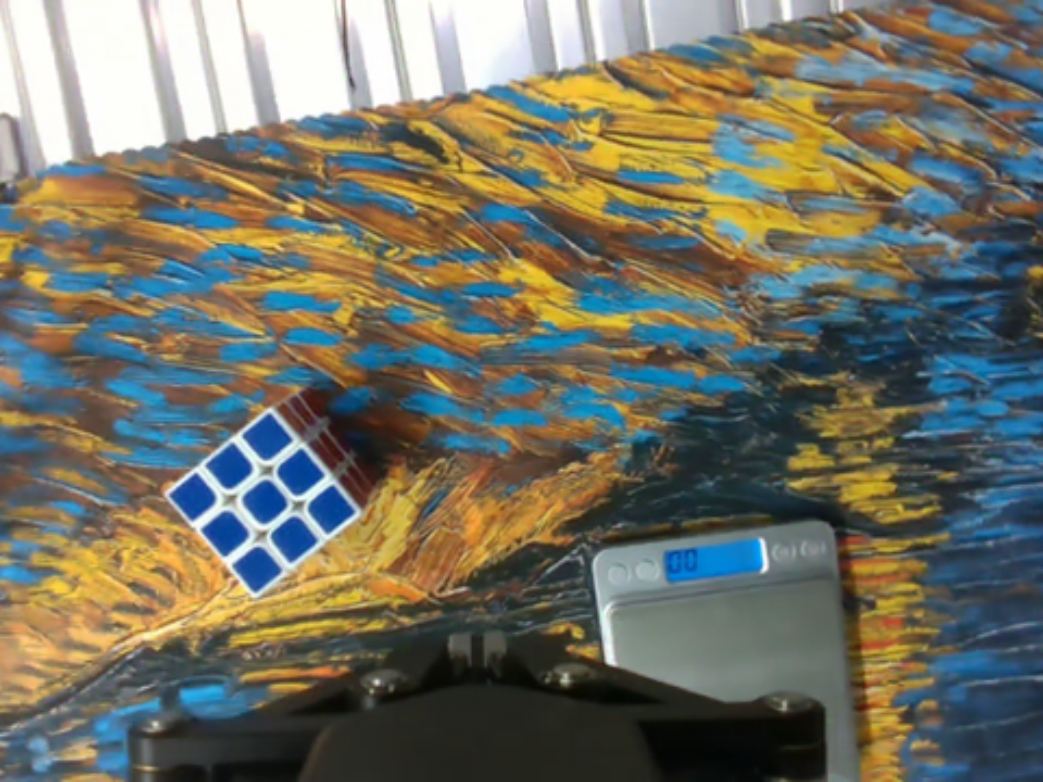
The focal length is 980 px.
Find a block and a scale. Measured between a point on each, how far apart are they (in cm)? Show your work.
Block: pixel (274, 492), depth ~ 37.6 cm
Scale: pixel (722, 620), depth ~ 42.7 cm
Gap across the image ~ 19.3 cm
Depth gap = 42.7 - 37.6 = 5.1 cm
Total distance = sqrt(gap across the image**2 + depth gap**2) = sqrt(19.3**2 + 5.1**2) = 20.0 cm
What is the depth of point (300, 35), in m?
0.412
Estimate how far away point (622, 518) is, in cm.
43.5
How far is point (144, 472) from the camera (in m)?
0.429
